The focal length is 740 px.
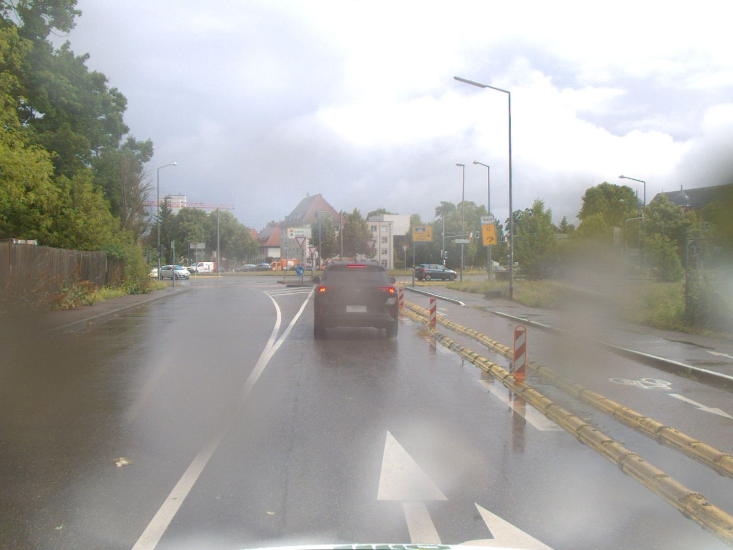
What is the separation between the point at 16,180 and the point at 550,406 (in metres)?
11.4

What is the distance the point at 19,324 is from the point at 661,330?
51.2 ft

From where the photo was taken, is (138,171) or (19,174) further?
(138,171)

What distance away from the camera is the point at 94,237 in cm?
3978

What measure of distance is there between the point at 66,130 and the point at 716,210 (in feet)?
114

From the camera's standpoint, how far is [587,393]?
875 centimetres

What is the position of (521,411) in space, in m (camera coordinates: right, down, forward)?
(1.69, 1.42, 8.10)

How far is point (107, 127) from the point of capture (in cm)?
5124

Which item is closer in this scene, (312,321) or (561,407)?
(561,407)

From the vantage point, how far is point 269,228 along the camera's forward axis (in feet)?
183

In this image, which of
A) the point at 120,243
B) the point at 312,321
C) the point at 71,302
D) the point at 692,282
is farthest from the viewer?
the point at 120,243

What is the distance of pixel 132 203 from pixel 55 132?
20.0 feet

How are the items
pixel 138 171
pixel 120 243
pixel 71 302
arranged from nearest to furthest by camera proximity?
1. pixel 71 302
2. pixel 120 243
3. pixel 138 171

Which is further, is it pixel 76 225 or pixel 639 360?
pixel 76 225

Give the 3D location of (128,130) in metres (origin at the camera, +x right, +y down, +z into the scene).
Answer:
(-16.75, -9.65, 51.62)

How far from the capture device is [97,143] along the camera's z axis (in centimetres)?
4653

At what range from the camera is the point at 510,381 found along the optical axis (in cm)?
949

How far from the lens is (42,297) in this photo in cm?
2451

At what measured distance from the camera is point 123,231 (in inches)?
1640

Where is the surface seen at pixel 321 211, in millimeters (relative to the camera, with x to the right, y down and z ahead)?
(-3413, -4654, 56288)

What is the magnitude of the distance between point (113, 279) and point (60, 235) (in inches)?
218

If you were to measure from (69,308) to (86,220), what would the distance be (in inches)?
664

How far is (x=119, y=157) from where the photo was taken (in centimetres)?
4954
